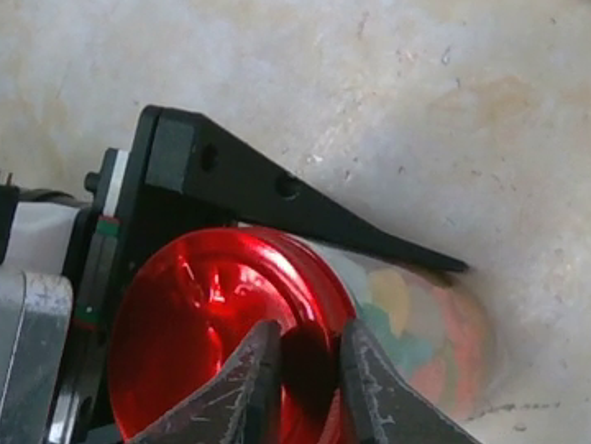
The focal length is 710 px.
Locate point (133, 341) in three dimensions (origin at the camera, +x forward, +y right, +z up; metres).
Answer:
(0.168, -0.038, -0.028)

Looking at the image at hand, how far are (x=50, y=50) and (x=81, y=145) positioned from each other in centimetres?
5.6

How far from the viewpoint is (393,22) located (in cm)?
28.3

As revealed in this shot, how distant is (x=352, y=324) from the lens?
5.49 inches

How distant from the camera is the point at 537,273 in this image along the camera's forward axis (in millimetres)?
245

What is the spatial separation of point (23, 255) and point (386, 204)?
14.4cm

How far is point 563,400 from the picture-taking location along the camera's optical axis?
236 millimetres

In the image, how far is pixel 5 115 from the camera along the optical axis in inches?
14.75

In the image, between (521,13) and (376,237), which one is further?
(521,13)

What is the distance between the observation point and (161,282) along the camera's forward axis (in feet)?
0.544

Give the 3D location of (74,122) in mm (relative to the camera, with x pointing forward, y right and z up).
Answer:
(352, -107, 48)

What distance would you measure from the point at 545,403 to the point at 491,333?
3.0 centimetres

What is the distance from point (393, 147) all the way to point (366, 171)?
0.014 meters

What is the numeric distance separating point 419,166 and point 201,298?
0.135 metres

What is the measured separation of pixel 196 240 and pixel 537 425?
14.6 centimetres

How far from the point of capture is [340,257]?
7.38 inches

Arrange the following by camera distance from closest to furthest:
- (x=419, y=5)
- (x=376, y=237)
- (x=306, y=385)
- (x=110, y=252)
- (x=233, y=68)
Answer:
(x=306, y=385)
(x=110, y=252)
(x=376, y=237)
(x=419, y=5)
(x=233, y=68)

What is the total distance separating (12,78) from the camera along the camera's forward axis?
0.376 meters

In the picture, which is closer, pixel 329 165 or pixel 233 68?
pixel 329 165

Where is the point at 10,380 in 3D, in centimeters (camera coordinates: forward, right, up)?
(13.3, -5.2, -2.9)

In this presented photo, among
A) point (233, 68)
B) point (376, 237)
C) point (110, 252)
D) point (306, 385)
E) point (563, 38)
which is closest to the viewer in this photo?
point (306, 385)

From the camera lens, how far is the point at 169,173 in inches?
7.23
